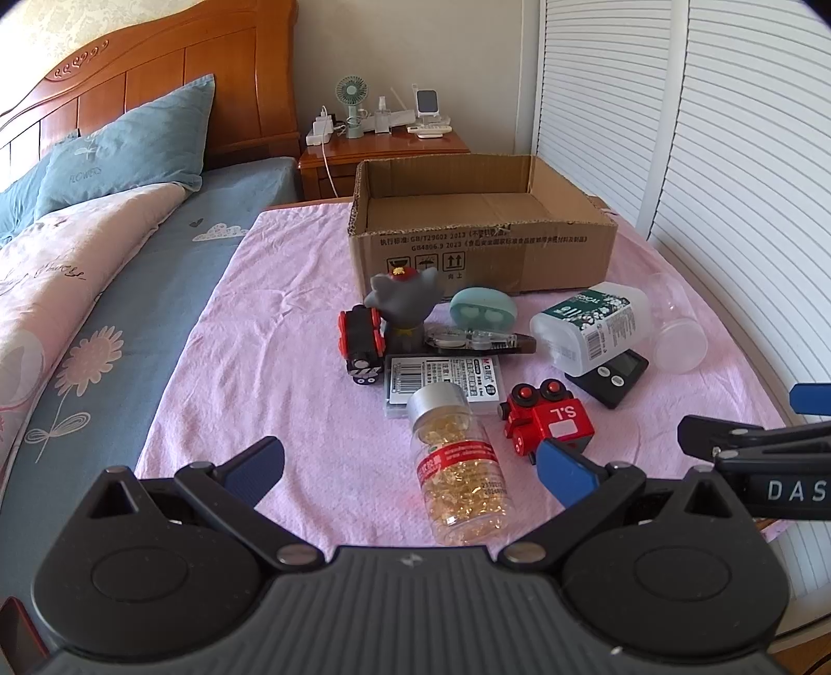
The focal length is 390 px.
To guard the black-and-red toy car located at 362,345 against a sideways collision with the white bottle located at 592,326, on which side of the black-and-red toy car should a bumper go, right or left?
right

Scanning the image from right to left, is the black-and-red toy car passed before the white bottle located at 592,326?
no

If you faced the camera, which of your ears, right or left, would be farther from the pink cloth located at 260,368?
left

